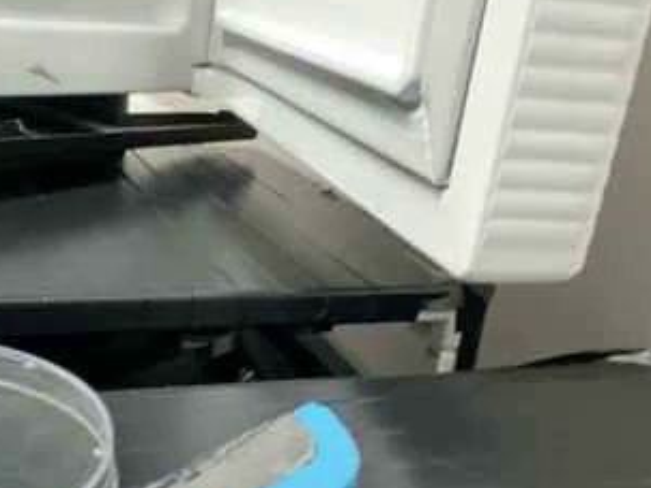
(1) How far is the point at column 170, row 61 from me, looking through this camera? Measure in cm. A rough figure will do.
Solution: 52 cm
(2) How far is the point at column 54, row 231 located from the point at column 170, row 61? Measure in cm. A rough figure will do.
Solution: 18 cm
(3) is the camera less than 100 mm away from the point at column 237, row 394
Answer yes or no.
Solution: no
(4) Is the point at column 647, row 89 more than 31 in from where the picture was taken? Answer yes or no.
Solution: no
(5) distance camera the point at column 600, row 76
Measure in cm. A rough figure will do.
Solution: 25 cm
